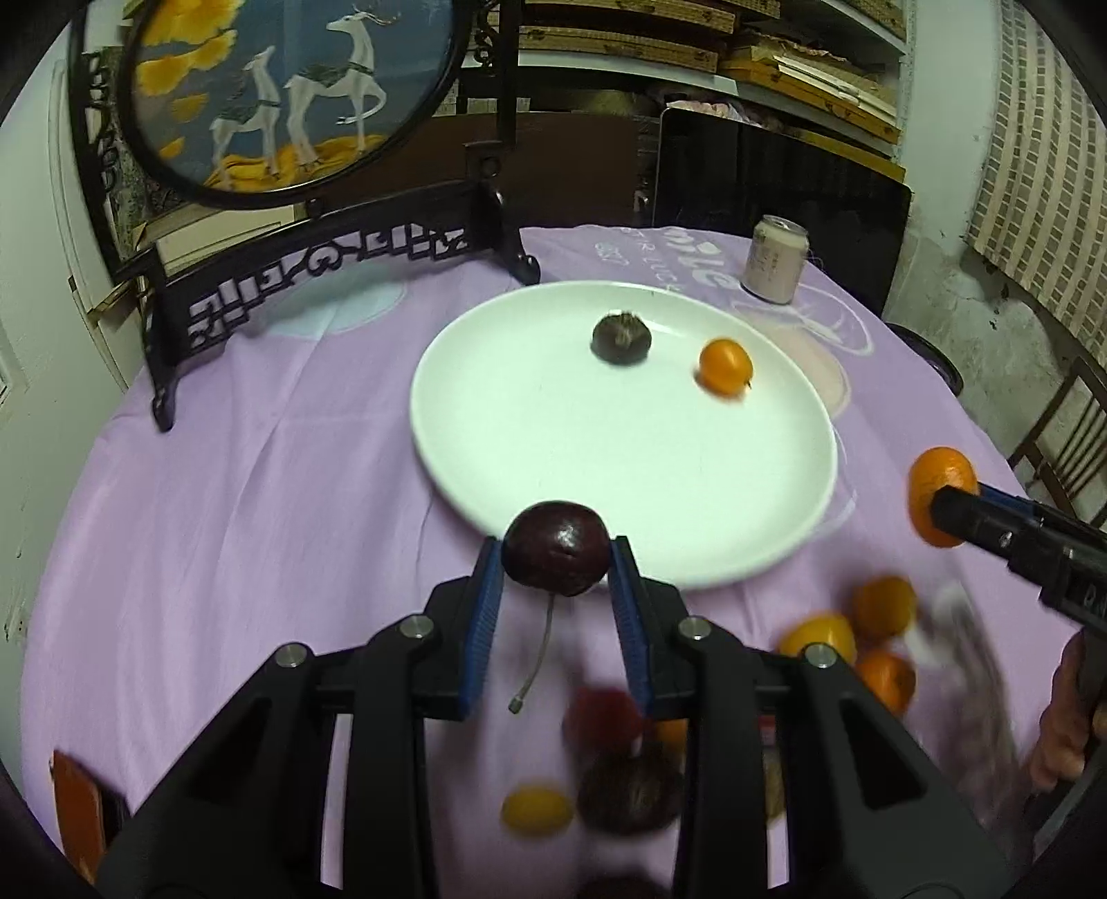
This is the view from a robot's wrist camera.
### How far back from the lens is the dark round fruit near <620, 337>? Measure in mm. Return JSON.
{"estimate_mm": 286}

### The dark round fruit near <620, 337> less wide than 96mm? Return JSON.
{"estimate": true}

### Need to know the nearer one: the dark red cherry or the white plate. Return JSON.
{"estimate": "dark red cherry"}

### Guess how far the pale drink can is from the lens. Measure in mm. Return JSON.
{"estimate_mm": 380}

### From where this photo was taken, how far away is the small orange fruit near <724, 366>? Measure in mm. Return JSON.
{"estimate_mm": 266}

